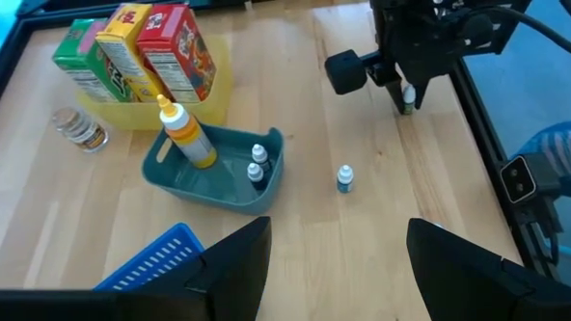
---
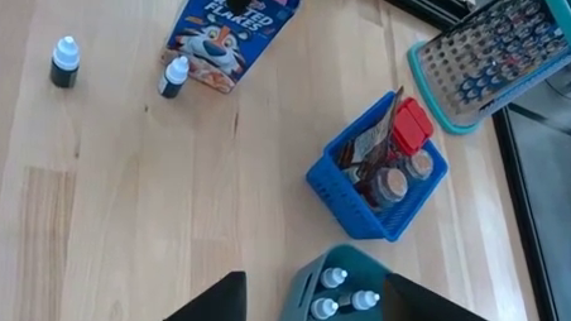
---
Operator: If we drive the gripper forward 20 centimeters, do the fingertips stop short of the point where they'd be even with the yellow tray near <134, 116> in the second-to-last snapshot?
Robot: yes
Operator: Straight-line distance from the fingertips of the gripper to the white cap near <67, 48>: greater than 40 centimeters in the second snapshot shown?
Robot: no
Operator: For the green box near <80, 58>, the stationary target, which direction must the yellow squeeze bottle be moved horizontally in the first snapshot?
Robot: left
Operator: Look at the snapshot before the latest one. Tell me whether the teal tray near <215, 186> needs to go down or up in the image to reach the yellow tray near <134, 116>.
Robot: up
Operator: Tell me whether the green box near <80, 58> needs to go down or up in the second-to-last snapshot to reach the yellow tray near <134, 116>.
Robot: down
